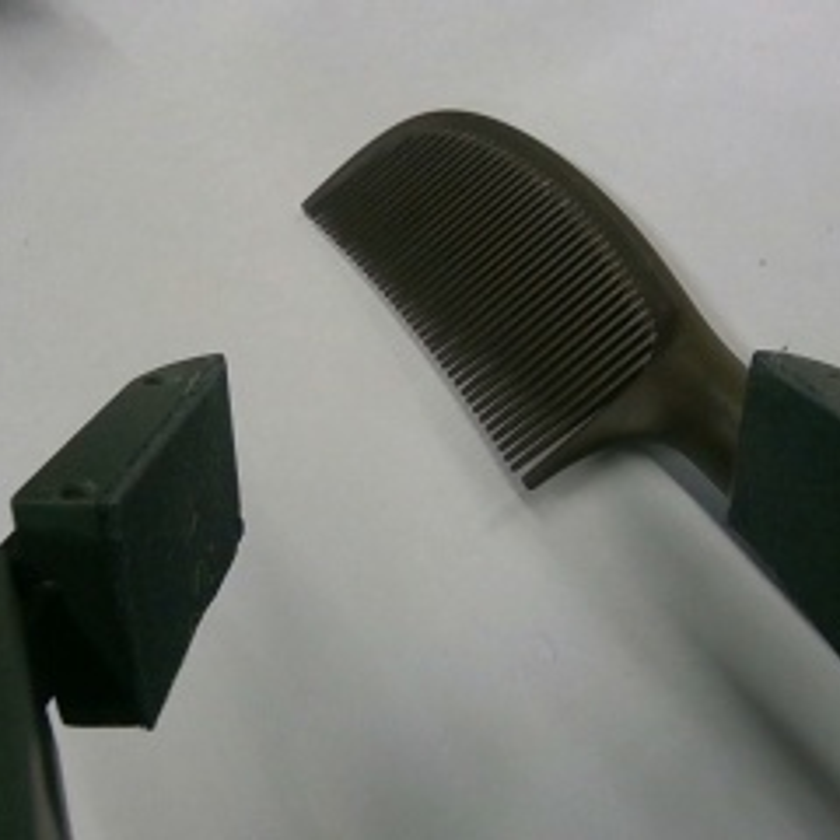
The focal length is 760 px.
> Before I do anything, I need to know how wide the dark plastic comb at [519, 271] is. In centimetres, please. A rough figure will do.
Around 5 centimetres across.
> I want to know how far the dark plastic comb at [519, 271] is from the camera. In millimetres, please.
It's 166 millimetres away.
